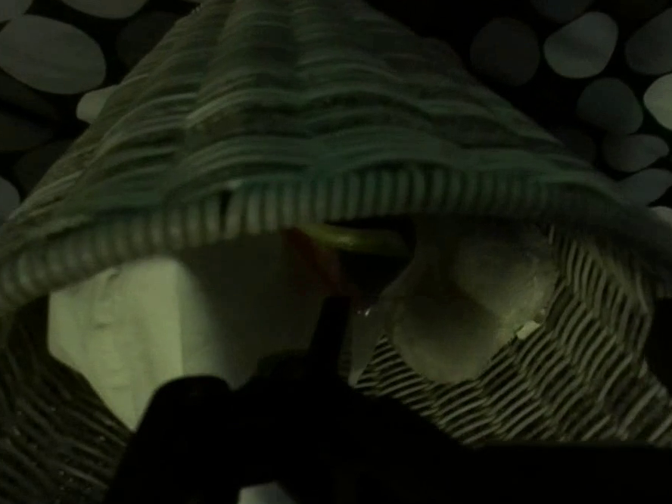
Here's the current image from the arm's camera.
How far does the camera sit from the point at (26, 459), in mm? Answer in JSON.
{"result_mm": 235}
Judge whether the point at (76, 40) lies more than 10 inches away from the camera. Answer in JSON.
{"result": true}
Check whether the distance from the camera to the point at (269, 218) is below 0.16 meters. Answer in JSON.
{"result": true}
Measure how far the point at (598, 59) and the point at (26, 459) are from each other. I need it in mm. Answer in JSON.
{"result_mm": 368}
